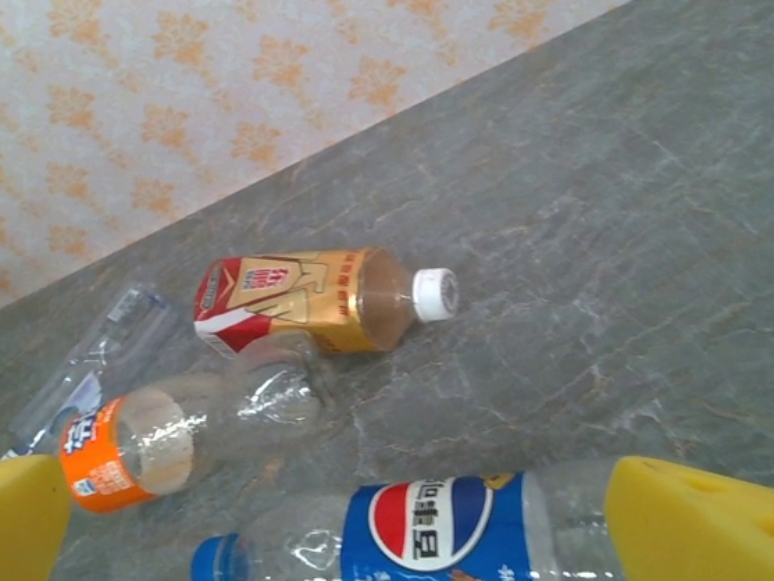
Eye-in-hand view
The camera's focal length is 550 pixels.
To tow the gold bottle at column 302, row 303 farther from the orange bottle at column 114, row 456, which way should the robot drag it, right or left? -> Right.
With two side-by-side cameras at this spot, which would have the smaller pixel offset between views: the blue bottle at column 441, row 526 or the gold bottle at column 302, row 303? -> The gold bottle.
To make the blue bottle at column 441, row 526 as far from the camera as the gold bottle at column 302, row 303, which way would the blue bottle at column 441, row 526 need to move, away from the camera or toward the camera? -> Away from the camera.
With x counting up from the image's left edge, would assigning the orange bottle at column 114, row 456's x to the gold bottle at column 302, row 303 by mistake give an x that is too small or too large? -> Too small.
